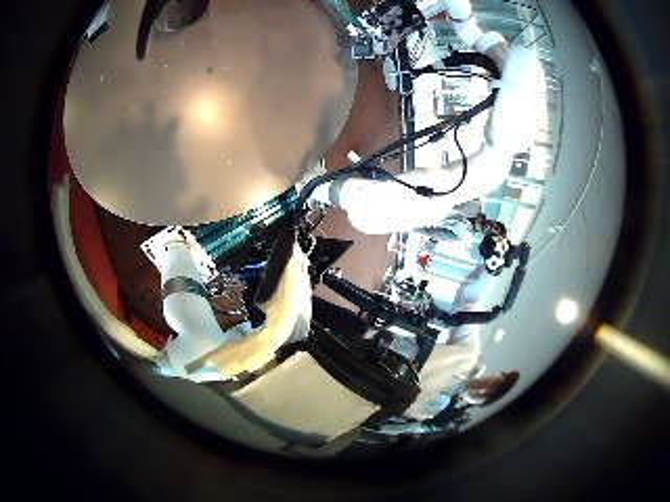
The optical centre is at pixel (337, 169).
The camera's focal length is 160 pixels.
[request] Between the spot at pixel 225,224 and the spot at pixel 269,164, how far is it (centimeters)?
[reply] It comes to 19.6 centimeters.
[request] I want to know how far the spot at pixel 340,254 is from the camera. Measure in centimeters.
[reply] Close to 40.4 centimeters.
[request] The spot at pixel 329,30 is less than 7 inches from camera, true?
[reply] no
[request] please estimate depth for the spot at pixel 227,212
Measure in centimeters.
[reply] It's 27.5 centimeters away.
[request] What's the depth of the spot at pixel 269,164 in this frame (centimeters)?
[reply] Depth: 33.5 centimeters.
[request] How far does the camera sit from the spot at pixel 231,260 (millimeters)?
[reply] 342 millimeters from the camera.
